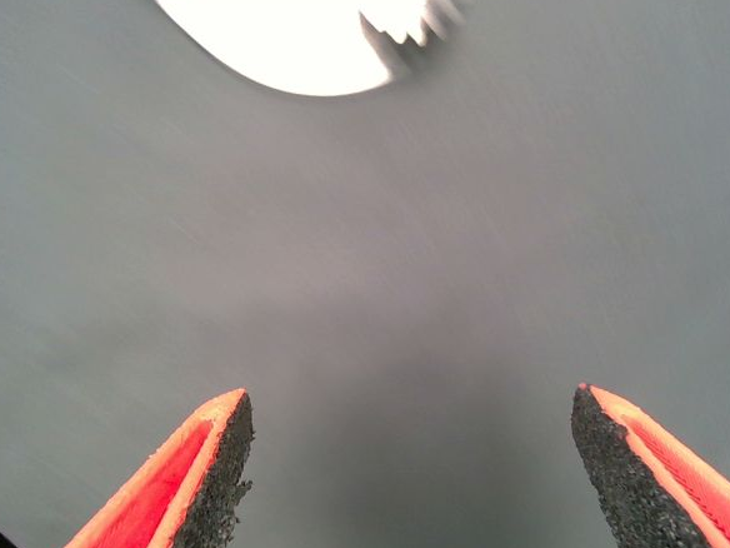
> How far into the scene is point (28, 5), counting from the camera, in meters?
0.205 m
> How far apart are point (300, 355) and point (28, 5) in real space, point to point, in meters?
0.185 m
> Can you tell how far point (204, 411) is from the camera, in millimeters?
87 mm
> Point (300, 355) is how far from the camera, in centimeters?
20.8 cm
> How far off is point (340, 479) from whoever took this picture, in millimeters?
209 mm
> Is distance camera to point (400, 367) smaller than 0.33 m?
yes
